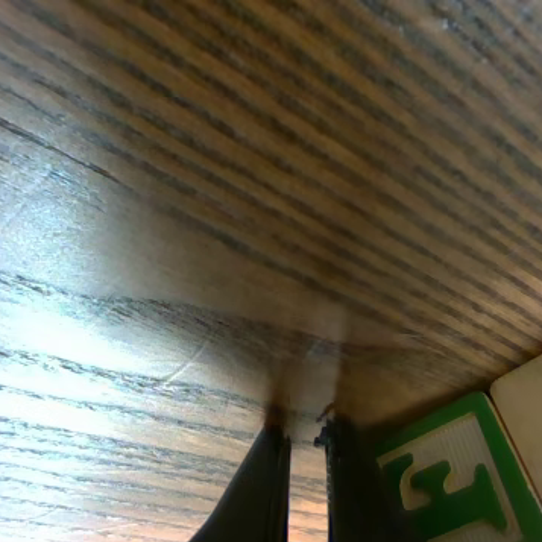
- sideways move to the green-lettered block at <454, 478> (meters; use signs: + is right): 0.027
